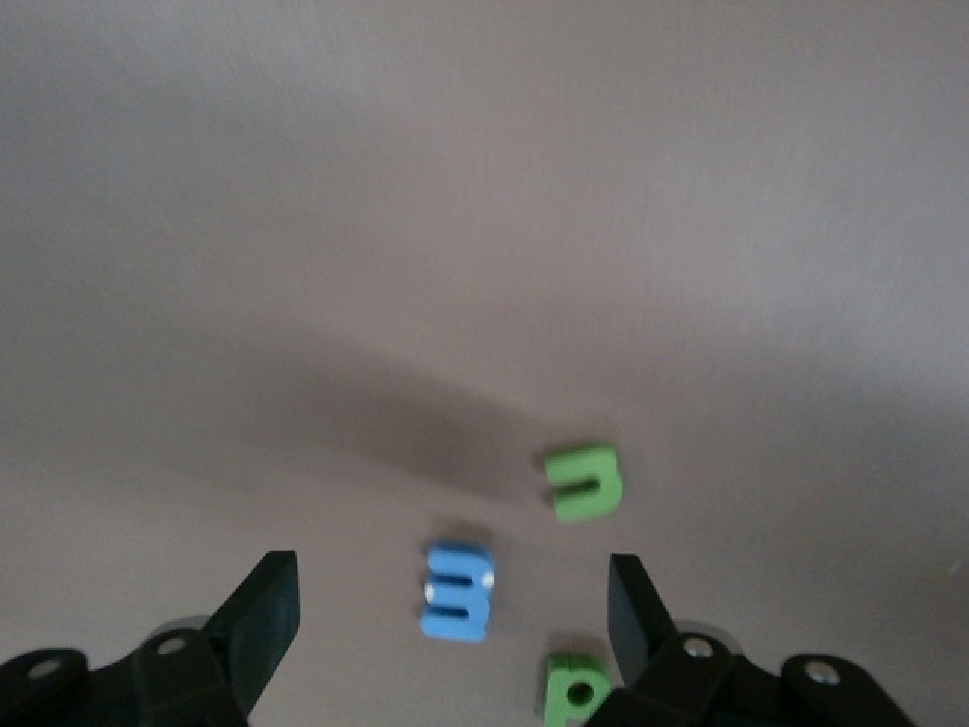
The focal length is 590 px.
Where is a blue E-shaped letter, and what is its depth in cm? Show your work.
Location: (458, 589)
Opposite edges: (452, 639), (463, 543)
Size in the image = sqrt((463 - 452)^2 + (639 - 543)^2) = 97 px
Physical size ≈ 3.7 cm
Depth = focal length * physical size / size in the image = 590 * 3.7 / 97 = 22.5 cm
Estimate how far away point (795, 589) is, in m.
0.216
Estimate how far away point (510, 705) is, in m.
0.233
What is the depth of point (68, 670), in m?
0.099
